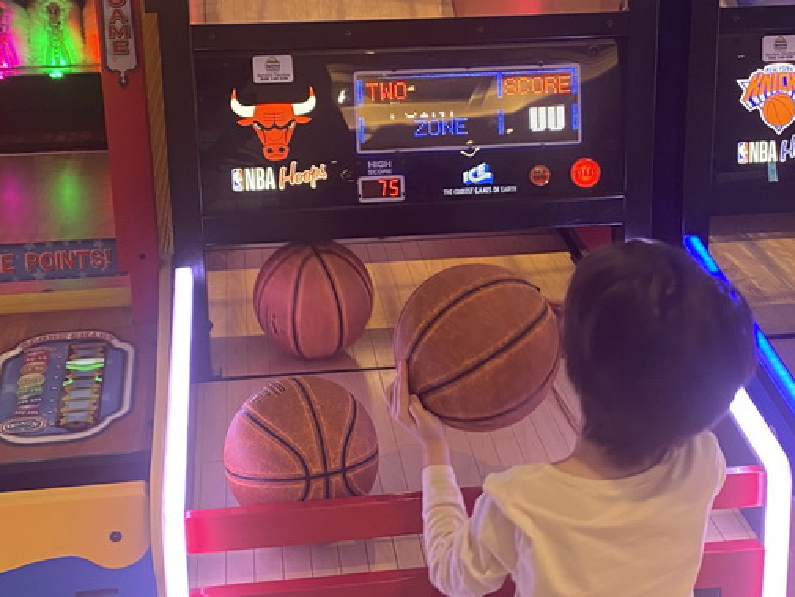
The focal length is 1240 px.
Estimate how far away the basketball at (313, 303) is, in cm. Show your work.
Edges: (252, 302), (373, 302)
Physical size ≈ 23.4 cm
Apparent size = 373 − 252 = 121 px
Distance from the camera = focal length × physical size / apparent size = 1240 × 23.4 / 121 = 239.8 cm
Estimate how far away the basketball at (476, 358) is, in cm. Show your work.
Edges: (476, 262), (476, 432)
Physical size ≈ 27.0 cm
Apparent size = 432 − 262 = 170 px
Distance from the camera = focal length × physical size / apparent size = 1240 × 27.0 / 170 = 196.9 cm
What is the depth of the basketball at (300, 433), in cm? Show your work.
Edges: (223, 444), (379, 444)
Physical size ≈ 24.4 cm
Apparent size = 379 − 223 = 156 px
Distance from the camera = focal length × physical size / apparent size = 1240 × 24.4 / 156 = 193.9 cm
